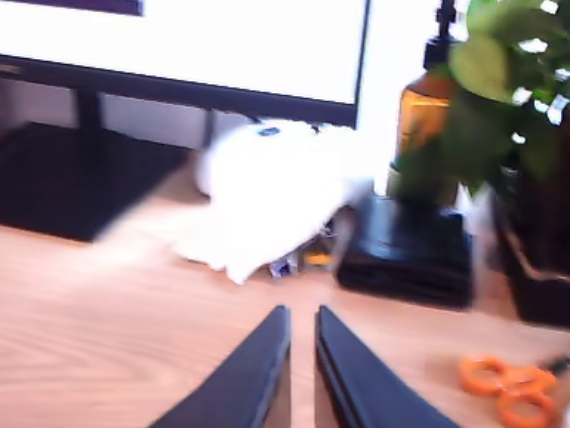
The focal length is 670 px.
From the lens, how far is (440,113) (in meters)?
0.503

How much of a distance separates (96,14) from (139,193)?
164 millimetres

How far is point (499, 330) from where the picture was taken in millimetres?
440

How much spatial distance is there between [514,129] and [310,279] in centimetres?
17.3

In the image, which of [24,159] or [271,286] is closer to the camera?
[271,286]

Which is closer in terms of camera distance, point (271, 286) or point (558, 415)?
point (558, 415)

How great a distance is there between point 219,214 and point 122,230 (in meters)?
0.081

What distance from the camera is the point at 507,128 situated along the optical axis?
1.388 ft

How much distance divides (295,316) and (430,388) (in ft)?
0.326

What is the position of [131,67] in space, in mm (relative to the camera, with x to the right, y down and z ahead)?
(-110, -105, 480)

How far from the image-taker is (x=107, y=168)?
2.028 ft

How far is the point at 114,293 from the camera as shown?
461 mm

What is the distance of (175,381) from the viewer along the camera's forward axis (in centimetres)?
39.1

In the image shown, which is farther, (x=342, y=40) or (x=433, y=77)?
(x=433, y=77)

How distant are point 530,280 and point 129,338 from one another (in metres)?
0.254

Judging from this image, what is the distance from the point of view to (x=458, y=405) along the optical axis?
38.2 centimetres

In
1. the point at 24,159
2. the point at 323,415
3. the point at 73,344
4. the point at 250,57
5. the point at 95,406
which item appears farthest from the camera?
the point at 24,159

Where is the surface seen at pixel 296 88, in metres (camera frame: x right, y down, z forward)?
(0.008, -0.085, 0.450)

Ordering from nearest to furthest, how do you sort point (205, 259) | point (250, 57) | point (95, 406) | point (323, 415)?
point (323, 415), point (95, 406), point (250, 57), point (205, 259)

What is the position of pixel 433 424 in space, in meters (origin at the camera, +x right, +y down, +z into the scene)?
(0.019, 0.027, 0.088)

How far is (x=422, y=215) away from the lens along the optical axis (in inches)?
20.50

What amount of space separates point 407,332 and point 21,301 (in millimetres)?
253

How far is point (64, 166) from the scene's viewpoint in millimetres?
618
